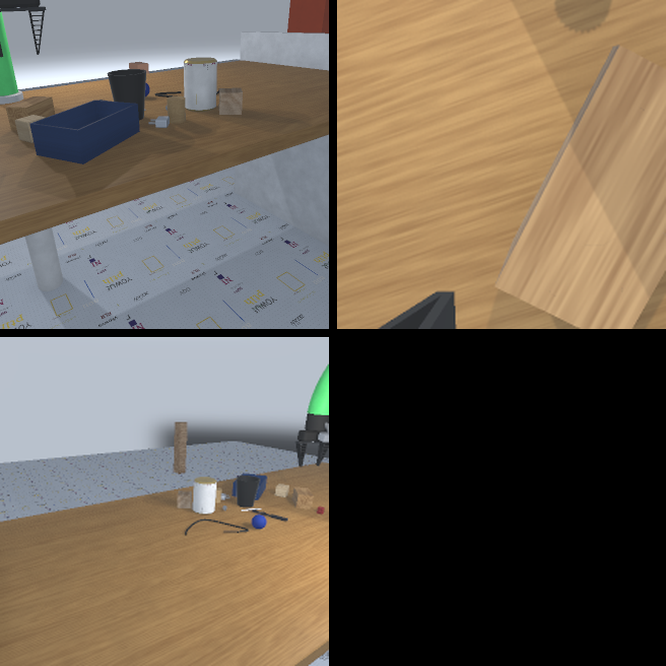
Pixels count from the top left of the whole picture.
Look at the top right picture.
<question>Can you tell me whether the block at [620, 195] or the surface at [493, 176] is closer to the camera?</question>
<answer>The block at [620, 195].</answer>
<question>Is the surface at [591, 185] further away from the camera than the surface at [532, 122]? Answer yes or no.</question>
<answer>No.</answer>
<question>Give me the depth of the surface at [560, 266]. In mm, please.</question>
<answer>About 195 mm.</answer>
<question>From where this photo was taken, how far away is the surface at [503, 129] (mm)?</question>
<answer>About 238 mm.</answer>
